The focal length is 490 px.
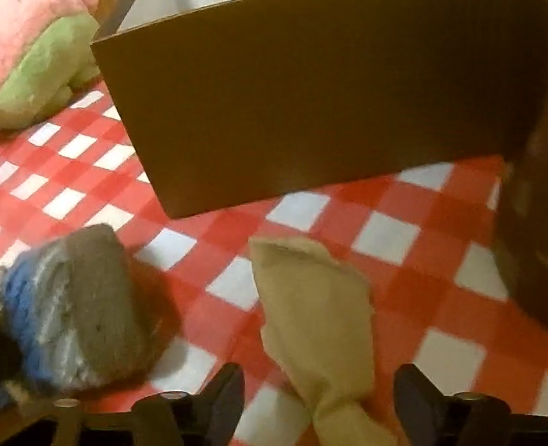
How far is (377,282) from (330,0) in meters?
0.131

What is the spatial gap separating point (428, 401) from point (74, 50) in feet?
1.470

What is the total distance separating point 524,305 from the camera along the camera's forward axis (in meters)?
0.191

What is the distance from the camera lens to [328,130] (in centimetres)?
25.1

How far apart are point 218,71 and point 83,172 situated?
17.7 centimetres

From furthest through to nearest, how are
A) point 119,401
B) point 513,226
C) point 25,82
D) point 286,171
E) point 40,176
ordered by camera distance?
point 25,82
point 40,176
point 286,171
point 119,401
point 513,226

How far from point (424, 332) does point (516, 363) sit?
43 mm

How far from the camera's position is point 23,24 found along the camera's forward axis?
0.375 m

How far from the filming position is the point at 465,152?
0.268 meters

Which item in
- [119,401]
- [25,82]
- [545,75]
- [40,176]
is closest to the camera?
[545,75]

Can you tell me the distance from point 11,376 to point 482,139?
27.0cm

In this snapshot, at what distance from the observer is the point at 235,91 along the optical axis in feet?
0.756

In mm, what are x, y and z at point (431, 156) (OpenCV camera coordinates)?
(90, -39, 267)

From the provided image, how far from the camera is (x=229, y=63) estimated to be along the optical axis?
0.219 meters

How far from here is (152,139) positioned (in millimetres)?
245

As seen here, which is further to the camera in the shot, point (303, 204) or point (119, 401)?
point (303, 204)

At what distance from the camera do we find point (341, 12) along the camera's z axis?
204 millimetres

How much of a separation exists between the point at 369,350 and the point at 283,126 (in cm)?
12.4

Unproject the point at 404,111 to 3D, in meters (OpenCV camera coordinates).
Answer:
(0.068, -0.059, 0.246)

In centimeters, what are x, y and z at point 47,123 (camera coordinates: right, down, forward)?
(-21.9, -9.7, 42.5)

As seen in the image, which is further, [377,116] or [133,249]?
[133,249]

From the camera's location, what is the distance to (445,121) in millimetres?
251

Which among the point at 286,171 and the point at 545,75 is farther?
the point at 286,171
